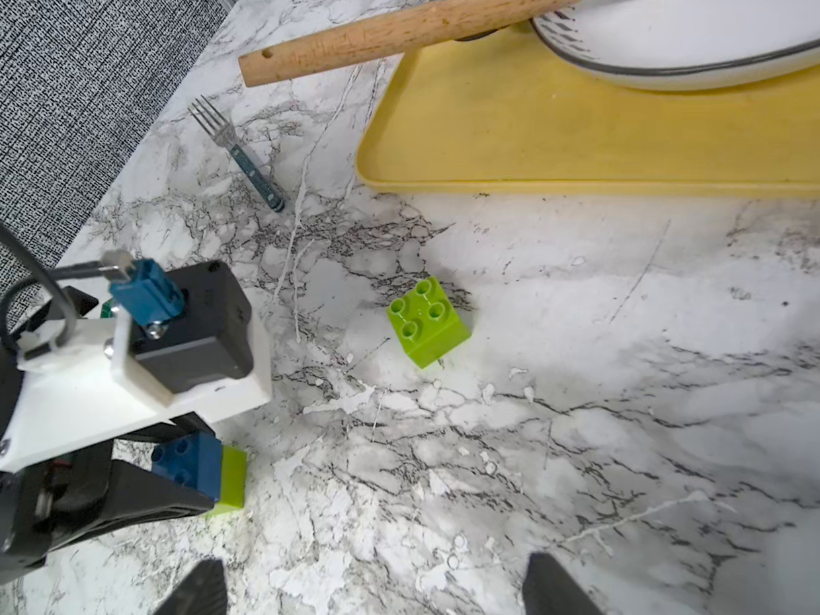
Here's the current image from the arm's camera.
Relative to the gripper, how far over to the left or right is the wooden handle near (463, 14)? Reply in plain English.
In the left-right direction, the wooden handle near (463, 14) is displaced from the claw by 4.6 cm right.
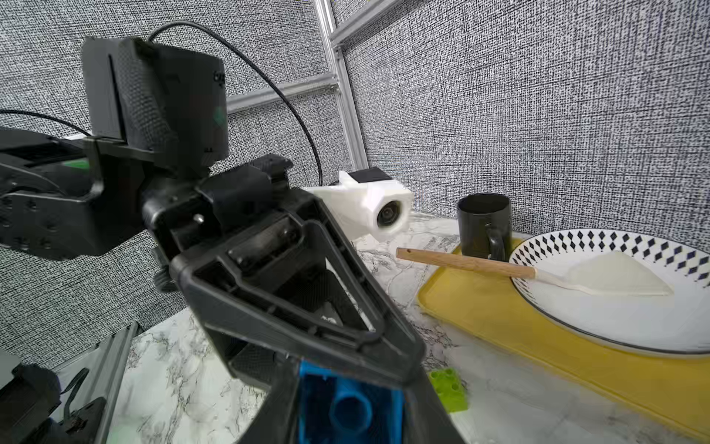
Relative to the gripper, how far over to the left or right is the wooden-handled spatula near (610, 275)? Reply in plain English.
In the left-right direction, the wooden-handled spatula near (610, 275) is displaced from the claw by 34.7 cm right.
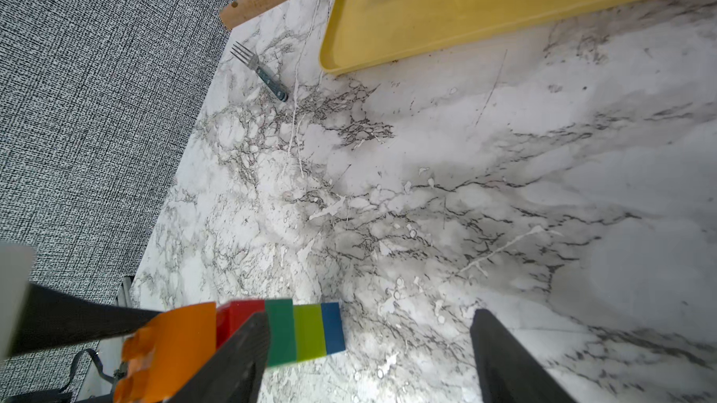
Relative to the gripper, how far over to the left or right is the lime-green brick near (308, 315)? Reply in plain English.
In the left-right direction, the lime-green brick near (308, 315) is displaced from the claw by 4.2 cm left.
